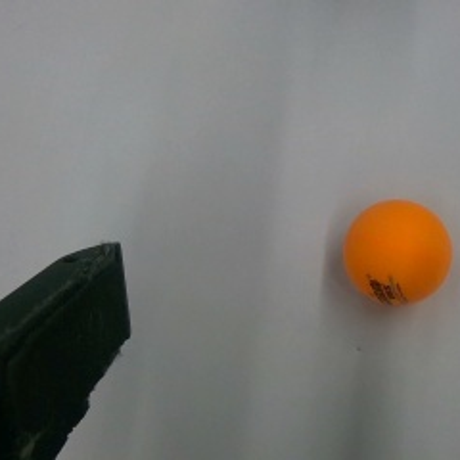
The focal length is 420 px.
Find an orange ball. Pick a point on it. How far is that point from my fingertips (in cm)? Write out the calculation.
Where the fingertips would meet: at (328, 257), depth ≈ 11.4 cm
Orange ball: at (395, 242), depth ≈ 14.8 cm
Ahead = object depth - fingertip depth = 14.8 - 11.4 = 3.4 cm
Right of the fingertips ≈ 2.7 cm
Down from the fingertips ≈ -0.3 cm
Straight-line distance = √(ahead² + right² + down²) = √(3.4² + 2.7² + (-0.3)²) = 4.4 cm
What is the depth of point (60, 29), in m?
0.251
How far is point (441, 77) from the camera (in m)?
0.202
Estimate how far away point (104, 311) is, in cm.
7.0
